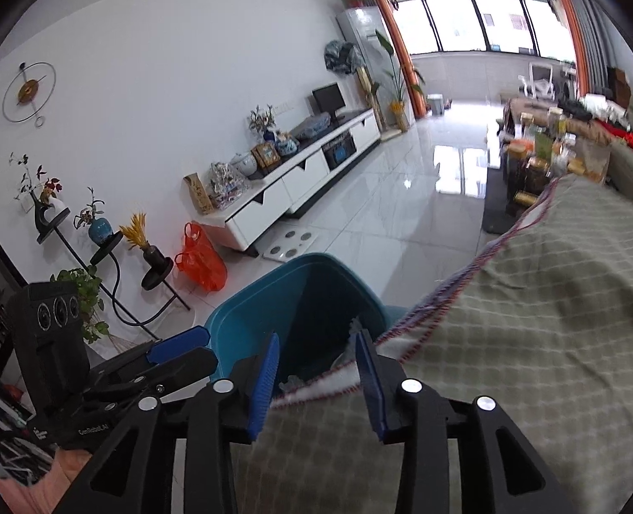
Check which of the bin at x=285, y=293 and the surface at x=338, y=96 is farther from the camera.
the surface at x=338, y=96

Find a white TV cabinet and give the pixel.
x=302, y=184

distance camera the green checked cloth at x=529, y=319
~4.3 in

